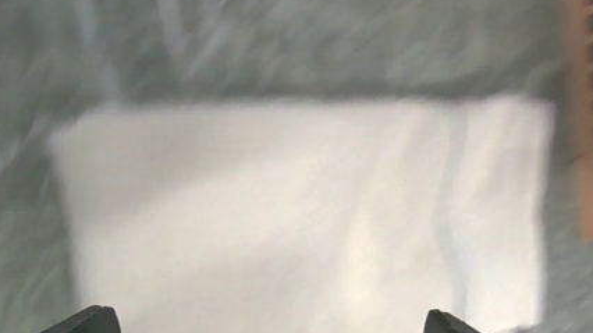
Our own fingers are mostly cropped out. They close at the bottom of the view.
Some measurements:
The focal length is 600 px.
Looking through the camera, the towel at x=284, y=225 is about thirty-one centimetres away.
